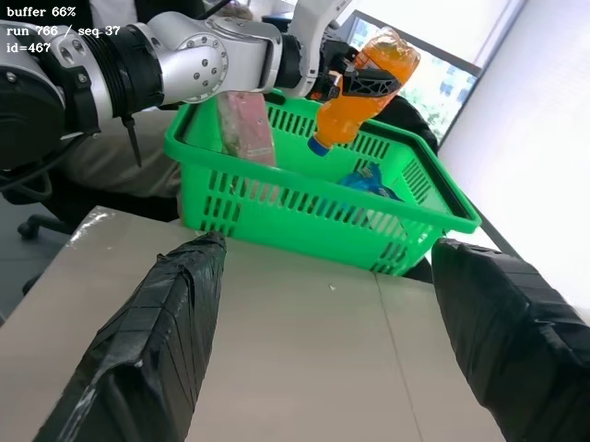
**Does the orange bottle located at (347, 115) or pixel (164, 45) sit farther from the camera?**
the orange bottle located at (347, 115)

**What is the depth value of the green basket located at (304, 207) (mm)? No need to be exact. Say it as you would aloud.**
four hundred sixty-three millimetres

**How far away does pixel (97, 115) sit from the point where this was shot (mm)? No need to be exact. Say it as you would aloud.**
two hundred forty-five millimetres

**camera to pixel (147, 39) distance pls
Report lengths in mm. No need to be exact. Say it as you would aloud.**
two hundred sixty-one millimetres

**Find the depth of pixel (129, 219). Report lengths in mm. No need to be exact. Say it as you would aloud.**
four hundred sixty-seven millimetres

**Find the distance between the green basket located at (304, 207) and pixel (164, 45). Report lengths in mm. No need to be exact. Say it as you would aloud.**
two hundred fifty-two millimetres

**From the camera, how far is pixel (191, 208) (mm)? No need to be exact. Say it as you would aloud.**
four hundred sixty-five millimetres

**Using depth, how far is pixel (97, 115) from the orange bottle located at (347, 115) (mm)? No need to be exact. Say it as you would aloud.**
two hundred fifty-seven millimetres

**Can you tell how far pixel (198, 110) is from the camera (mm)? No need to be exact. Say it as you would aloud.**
five hundred nine millimetres

